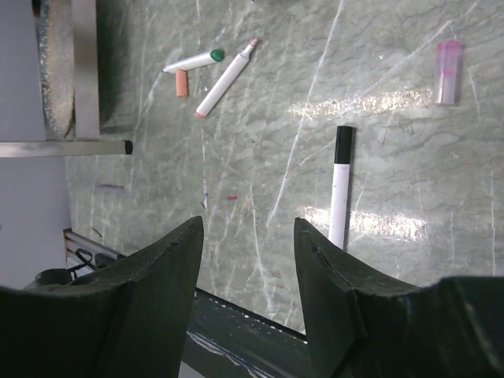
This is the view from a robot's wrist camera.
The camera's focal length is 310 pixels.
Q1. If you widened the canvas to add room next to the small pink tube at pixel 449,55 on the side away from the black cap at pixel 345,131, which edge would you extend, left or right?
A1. Right.

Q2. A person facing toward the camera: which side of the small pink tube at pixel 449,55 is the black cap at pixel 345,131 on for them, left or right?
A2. Right.

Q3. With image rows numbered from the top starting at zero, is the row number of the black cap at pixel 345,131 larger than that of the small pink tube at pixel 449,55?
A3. Yes.

